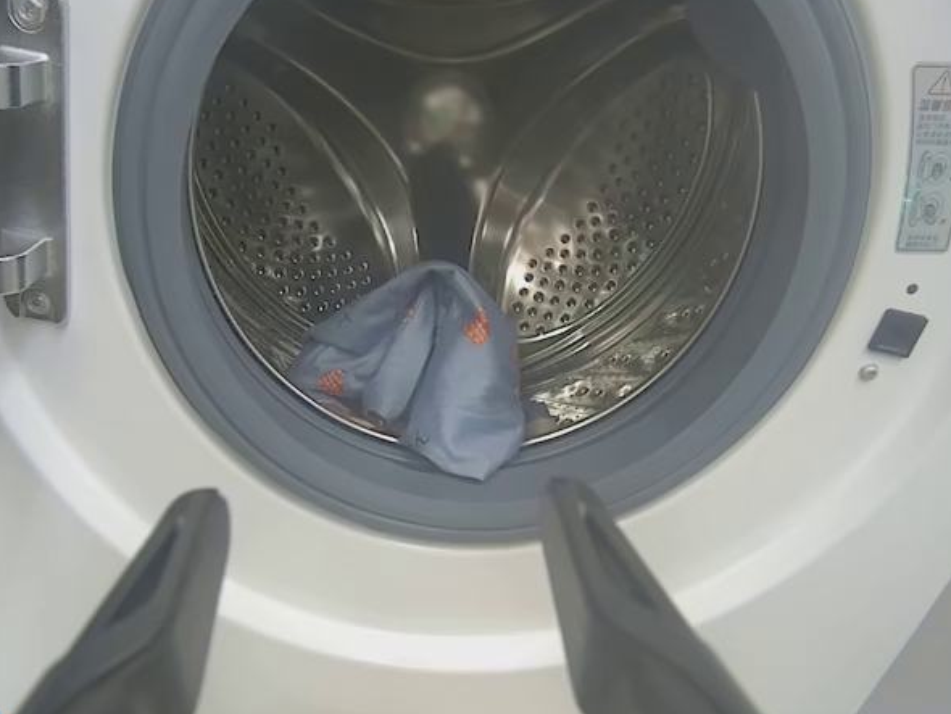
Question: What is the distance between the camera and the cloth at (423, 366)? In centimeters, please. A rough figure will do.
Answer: 46 cm

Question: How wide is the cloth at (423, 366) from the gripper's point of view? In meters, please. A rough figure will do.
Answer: 0.13 m

